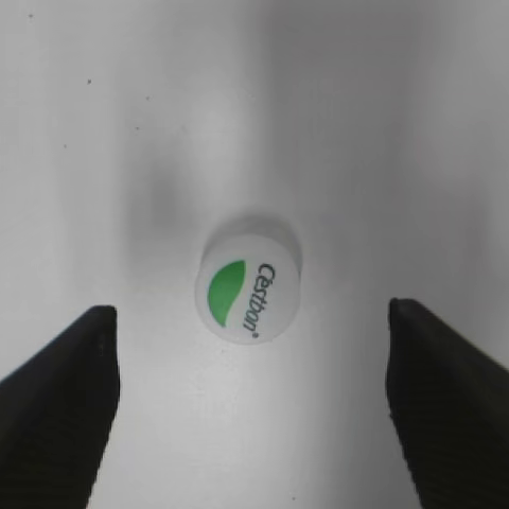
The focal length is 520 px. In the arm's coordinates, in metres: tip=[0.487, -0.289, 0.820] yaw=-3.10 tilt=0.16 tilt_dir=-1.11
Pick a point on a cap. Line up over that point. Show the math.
Cap: at (246, 288)
Going straight down, the gripper lands at: (257, 295)
Gap right in the image ≈ -0.003 m
Gap up in the image ≈ 0.002 m
Image right, in the arm's axes = (cos(yaw), sin(yaw)) = (cos(-3.10), sin(-3.10)) = (-0.999, -0.042)
Image up, in the arm's axes = (-sin(yaw), cos(yaw)) = (0.042, -0.999)
Move = gap right * image right + gap up * image up = -0.003 * (-0.999, -0.042) + 0.002 * (0.042, -0.999) = (0.003, -0.002) m
New position = tip + move = (0.487, -0.289) + (0.003, -0.002) = (0.490, -0.291) m
Length of the move = sqrt(0.003^2 + (-0.002)^2) = 0.004 m
Lined up before moving (within 0.02 m)? 0.004 < 0.02, so yes
